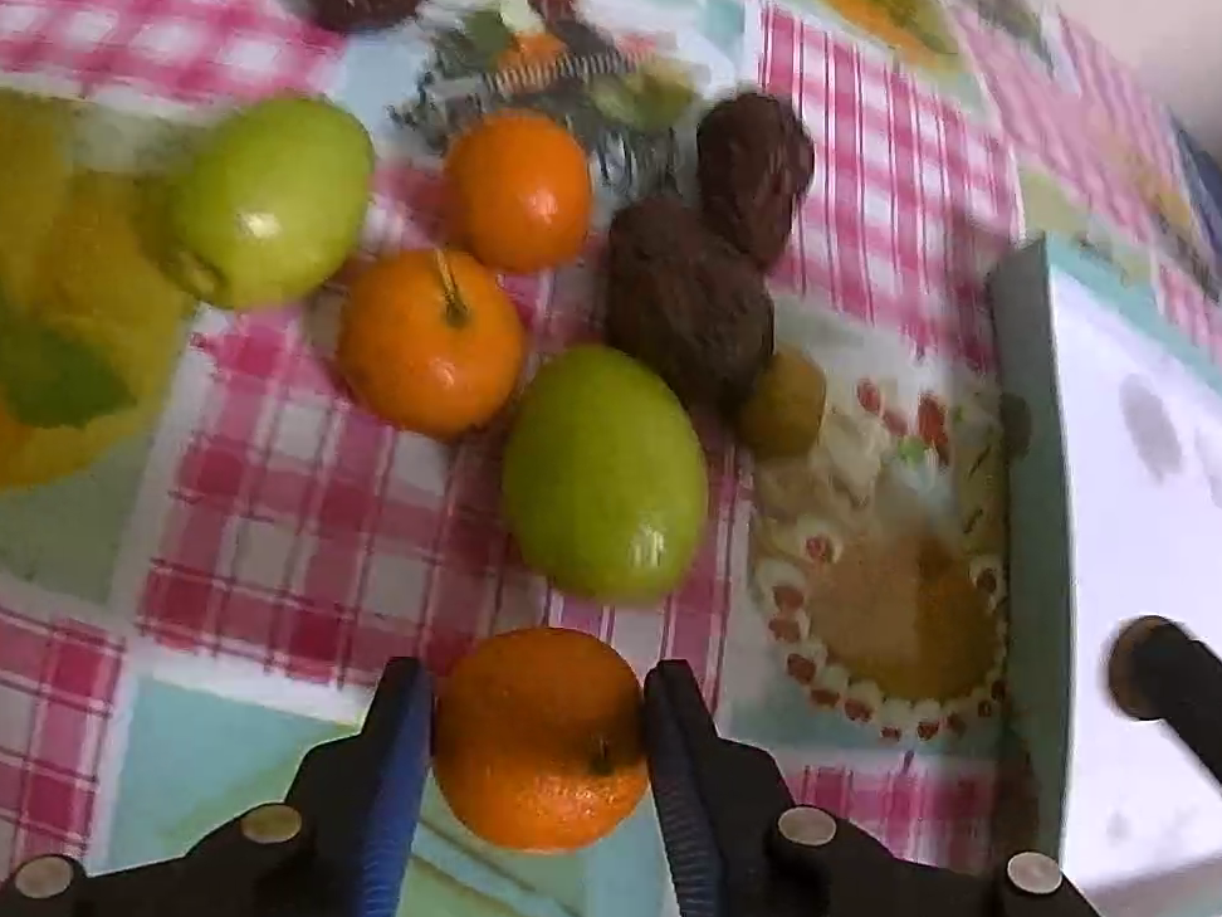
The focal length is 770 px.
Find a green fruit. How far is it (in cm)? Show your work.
Pixel: (602, 467)
Edges: (581, 595), (631, 359)
Span in the image = sqrt((631 - 581)^2 + (595 - 359)^2) = 241 px
Actual span ≈ 4.4 cm
Distance from the camera = focal length * actual span / span in the image = 770 * 4.4 / 241 = 14.1 cm
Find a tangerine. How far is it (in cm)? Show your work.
Pixel: (428, 354)
Edges: (409, 430), (454, 250)
Span in the image = sqrt((454 - 409)^2 + (430 - 250)^2) = 186 px
Actual span ≈ 3.4 cm
Distance from the camera = focal length * actual span / span in the image = 770 * 3.4 / 186 = 14.1 cm
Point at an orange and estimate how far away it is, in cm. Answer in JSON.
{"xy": [539, 762], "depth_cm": 11.2}
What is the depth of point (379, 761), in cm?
8.7
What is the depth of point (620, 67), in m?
0.203
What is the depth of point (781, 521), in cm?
17.7
